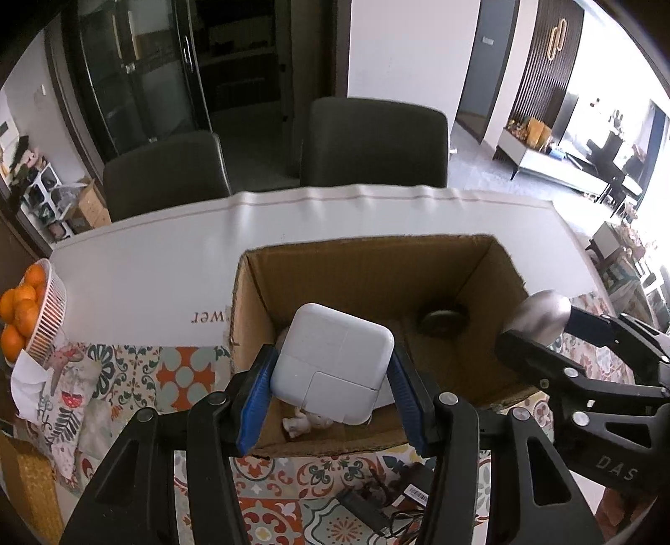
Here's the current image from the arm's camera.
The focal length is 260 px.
The open cardboard box @ (268, 302) is how far from the camera?
0.255 metres.
Give the 3D distance separating the spot at (163, 298) and the white square power adapter @ (333, 363).
0.358 metres.
i need the depth for the small white figurine @ (300, 424)
0.238 metres.
Distance of the dark round disc @ (442, 321) from the lens?
0.271 metres.
